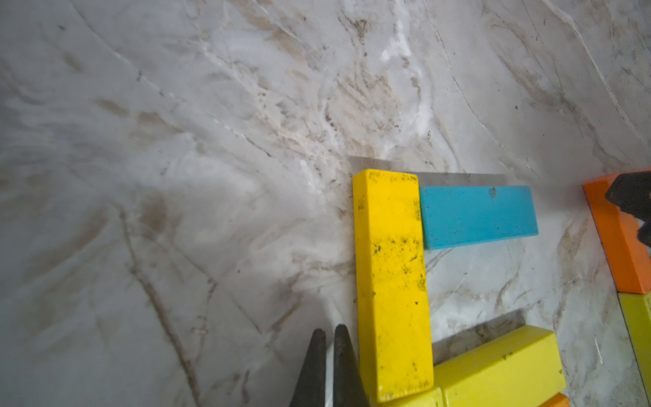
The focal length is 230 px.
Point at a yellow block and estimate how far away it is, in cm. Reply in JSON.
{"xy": [396, 362], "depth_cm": 9.5}
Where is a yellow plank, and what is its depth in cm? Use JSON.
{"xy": [509, 372], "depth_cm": 11.6}
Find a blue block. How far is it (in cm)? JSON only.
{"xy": [469, 215], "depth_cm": 12.1}
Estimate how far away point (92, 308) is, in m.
0.075
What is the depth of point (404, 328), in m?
0.098
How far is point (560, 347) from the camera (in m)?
0.155
